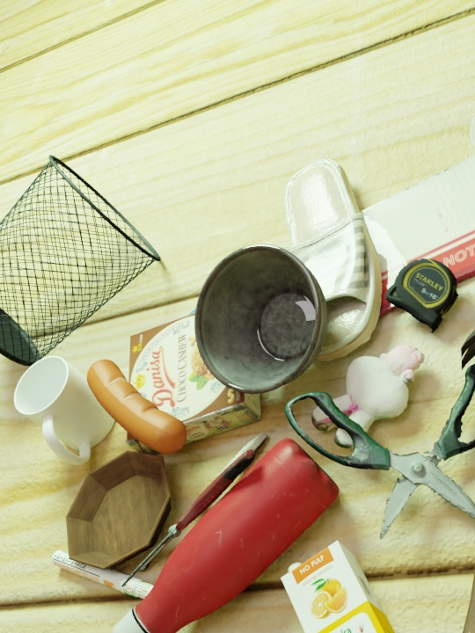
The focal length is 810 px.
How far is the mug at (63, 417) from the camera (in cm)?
90.1
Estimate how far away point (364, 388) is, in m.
0.745
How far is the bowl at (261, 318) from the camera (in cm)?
80.4
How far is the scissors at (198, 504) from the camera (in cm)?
76.6
